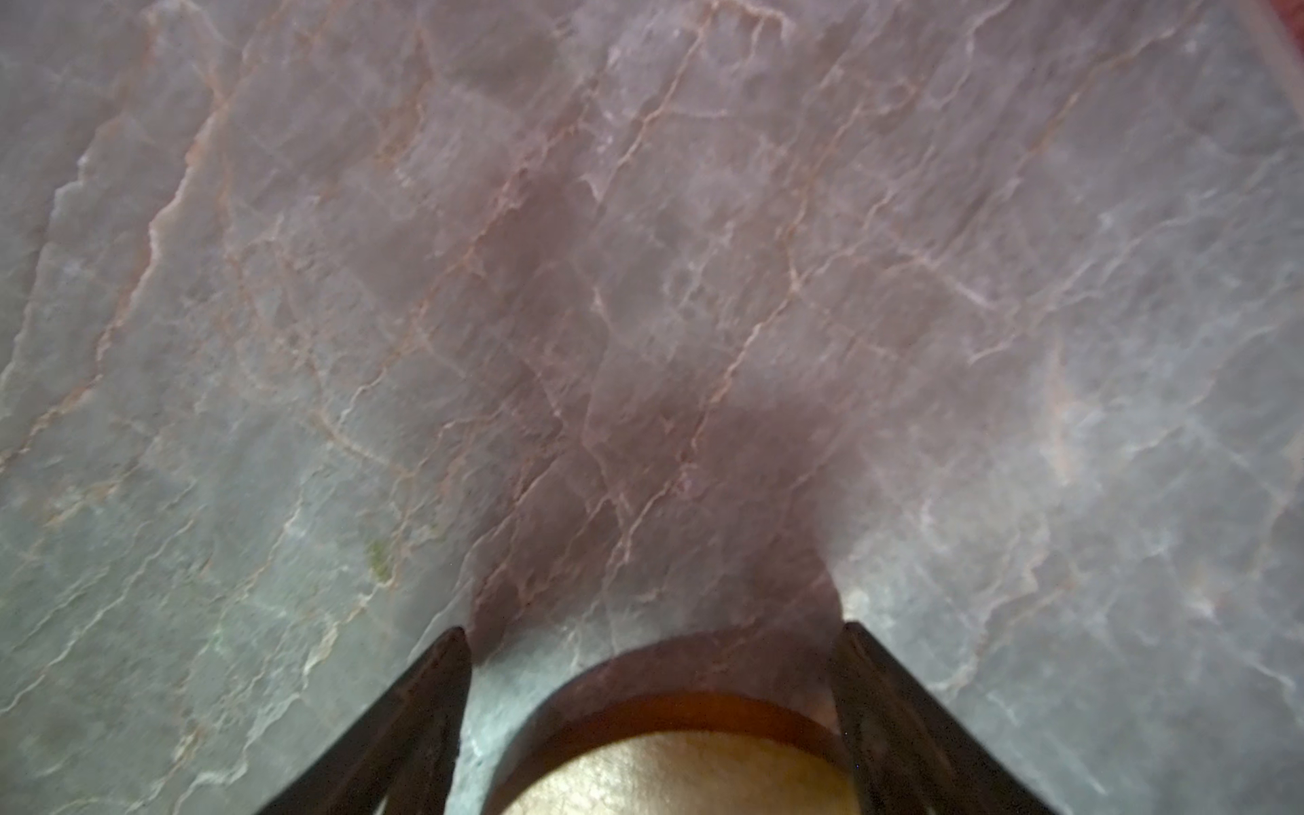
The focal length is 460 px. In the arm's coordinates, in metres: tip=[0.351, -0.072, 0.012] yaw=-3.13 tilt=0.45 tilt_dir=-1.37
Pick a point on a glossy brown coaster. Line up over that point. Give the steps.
Glossy brown coaster: at (669, 773)
Spot straight below the gripper: (640, 646)
Error right in the image: about 0.007 m
Error up in the image: about -0.020 m
Image right, in the arm's axes = (cos(yaw), sin(yaw)) = (cos(-3.13), sin(-3.13)) = (-1.000, -0.012)
Image up, in the arm's axes = (-sin(yaw), cos(yaw)) = (0.012, -1.000)
Move = error right * image right + error up * image up = 0.007 * (-1.000, -0.012) + (-0.020) * (0.012, -1.000) = (-0.007, 0.020) m
New position = tip + move = (0.351, -0.072) + (-0.007, 0.020) = (0.344, -0.052) m
Distance to move = sqrt((-0.007)^2 + 0.020^2) = 0.021 m
Lined up already (within 0.02 m)? 0.021 >= 0.02, so no
